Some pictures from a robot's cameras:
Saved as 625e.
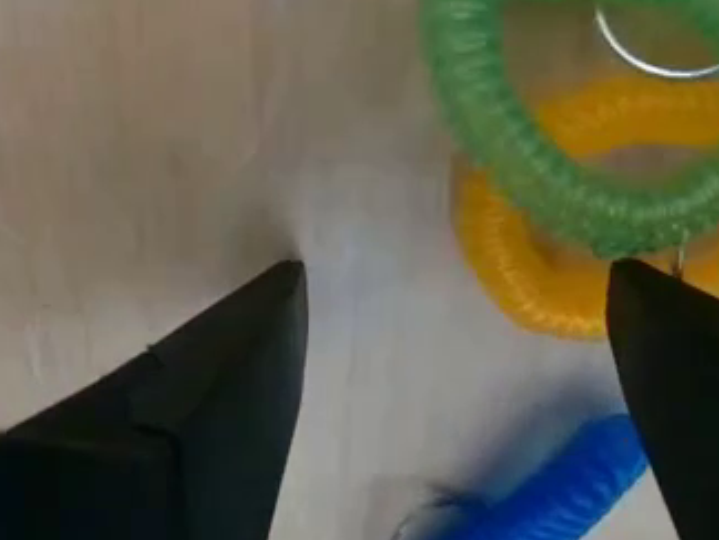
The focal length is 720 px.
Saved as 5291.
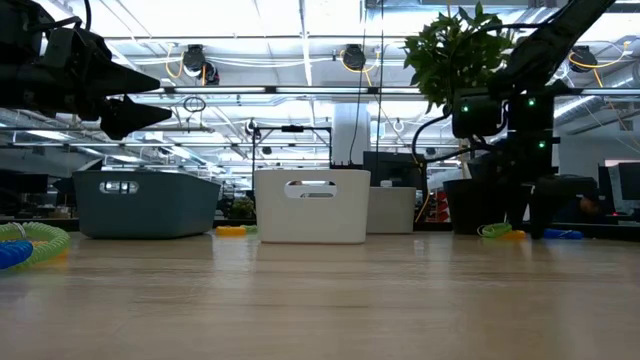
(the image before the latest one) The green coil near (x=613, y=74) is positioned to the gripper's right.
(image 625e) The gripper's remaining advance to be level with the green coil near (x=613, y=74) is 7 mm.
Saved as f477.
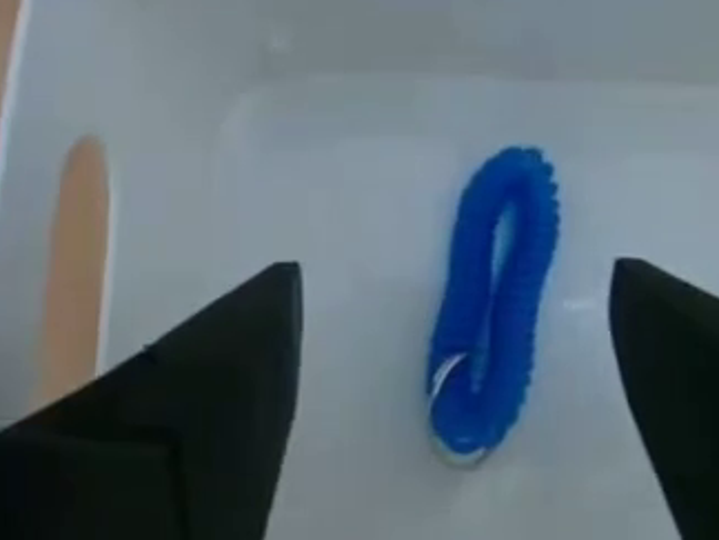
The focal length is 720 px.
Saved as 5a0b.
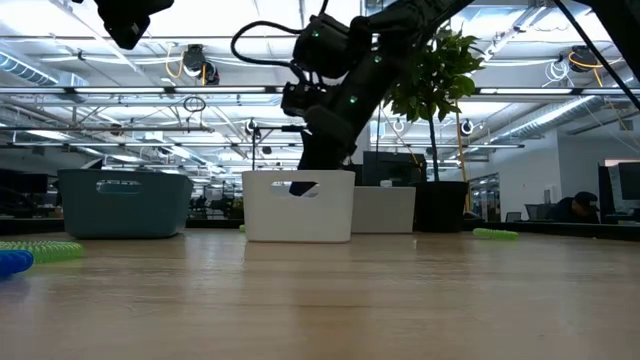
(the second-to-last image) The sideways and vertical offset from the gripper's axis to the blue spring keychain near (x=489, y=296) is 14 mm right and 30 mm down.
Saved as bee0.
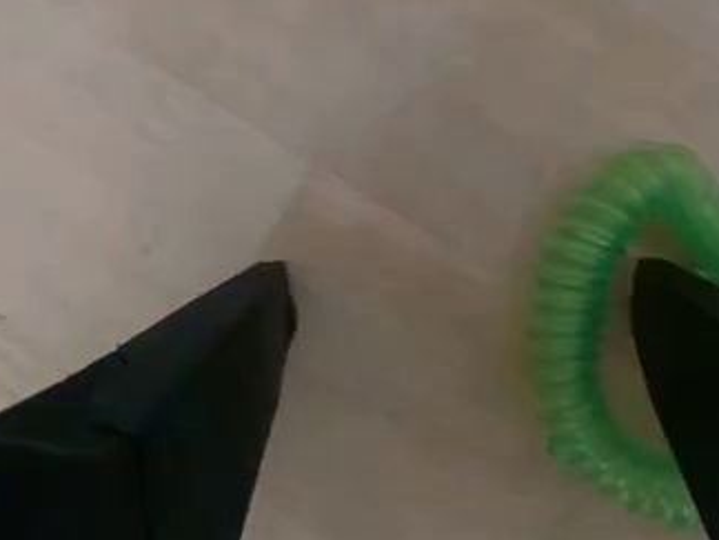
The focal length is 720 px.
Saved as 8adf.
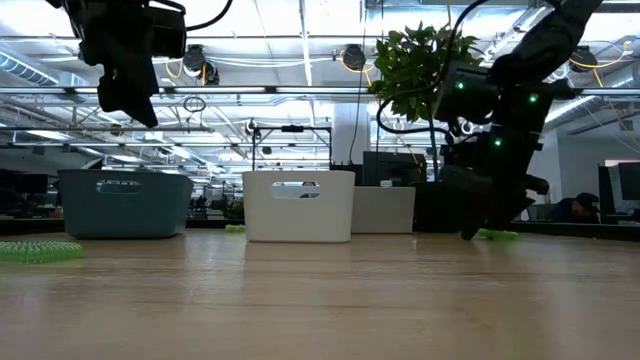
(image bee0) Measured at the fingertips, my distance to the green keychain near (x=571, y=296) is 18 mm.
